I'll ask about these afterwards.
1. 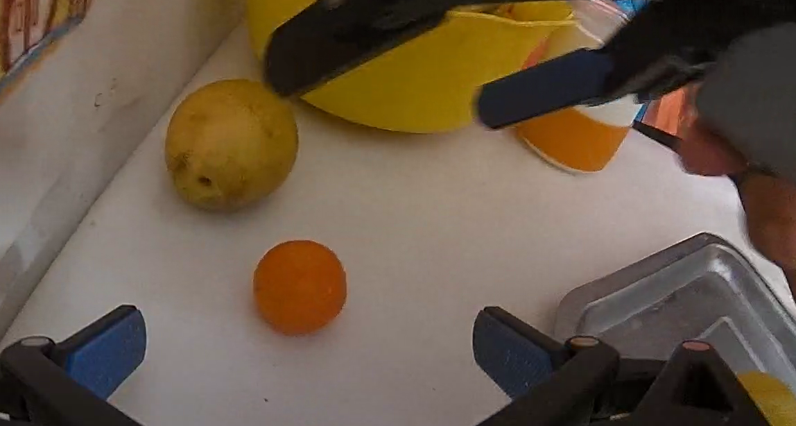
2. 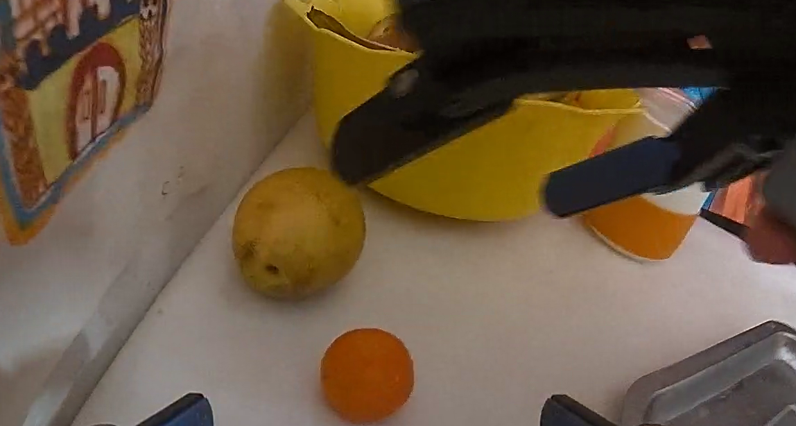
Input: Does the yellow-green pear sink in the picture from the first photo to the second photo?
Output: yes
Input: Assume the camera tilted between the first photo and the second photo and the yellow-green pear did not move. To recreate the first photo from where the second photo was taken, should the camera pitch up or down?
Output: down
